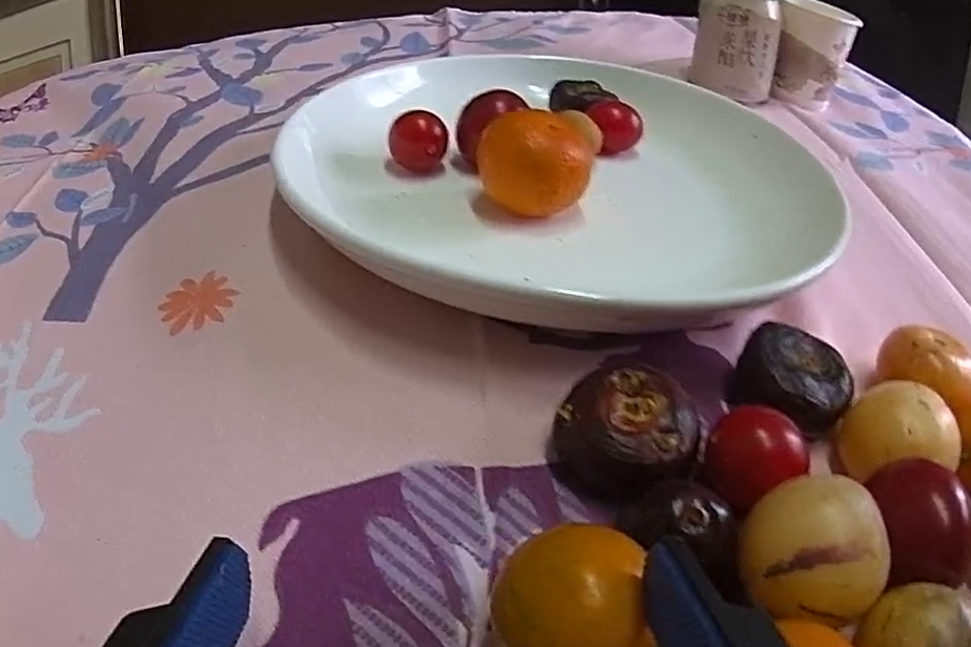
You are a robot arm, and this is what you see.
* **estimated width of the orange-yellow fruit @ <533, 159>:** 0.046 m
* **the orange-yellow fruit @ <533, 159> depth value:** 0.237 m
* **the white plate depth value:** 0.272 m
